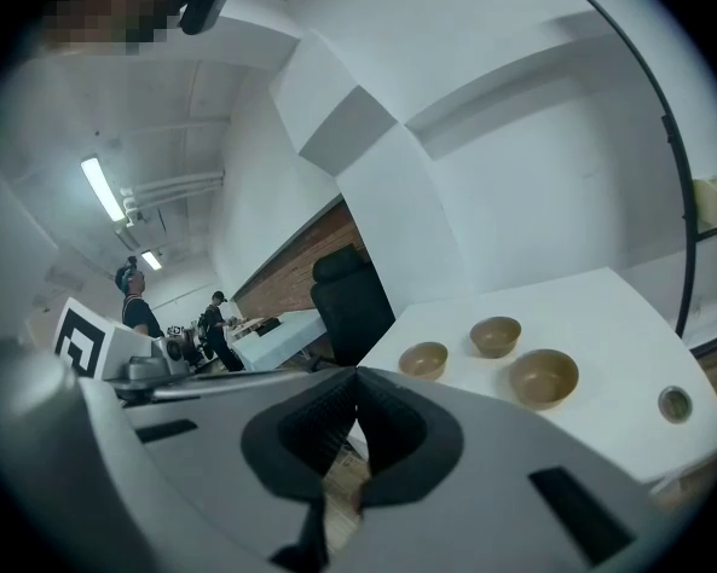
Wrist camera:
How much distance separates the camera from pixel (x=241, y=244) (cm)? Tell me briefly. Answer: 208.2 cm from the camera.
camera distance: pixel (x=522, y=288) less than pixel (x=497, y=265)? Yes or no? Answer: Yes
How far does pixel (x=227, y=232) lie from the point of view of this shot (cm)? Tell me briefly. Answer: Depth: 229.5 cm.
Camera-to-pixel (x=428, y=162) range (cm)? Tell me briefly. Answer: 60.4 cm, roughly.
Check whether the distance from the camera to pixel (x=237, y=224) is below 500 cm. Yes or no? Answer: Yes
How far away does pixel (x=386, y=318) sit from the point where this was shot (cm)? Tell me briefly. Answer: I'd say 100.4 cm.
